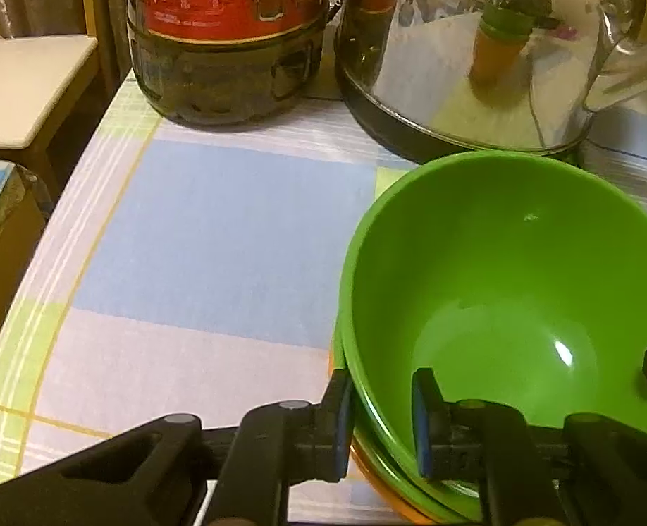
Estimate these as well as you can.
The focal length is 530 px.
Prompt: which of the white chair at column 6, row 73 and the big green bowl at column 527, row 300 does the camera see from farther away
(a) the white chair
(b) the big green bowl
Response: a

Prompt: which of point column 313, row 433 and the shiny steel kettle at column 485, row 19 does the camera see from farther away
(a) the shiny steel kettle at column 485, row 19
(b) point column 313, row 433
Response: a

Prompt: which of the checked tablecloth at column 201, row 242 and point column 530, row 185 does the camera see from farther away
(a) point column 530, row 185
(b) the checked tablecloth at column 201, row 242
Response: b

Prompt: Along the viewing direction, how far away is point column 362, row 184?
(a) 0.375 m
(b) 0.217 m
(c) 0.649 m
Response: a

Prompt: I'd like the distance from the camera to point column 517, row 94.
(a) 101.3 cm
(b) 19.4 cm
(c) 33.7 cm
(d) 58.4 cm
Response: c

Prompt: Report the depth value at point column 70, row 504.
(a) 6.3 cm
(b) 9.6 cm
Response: a

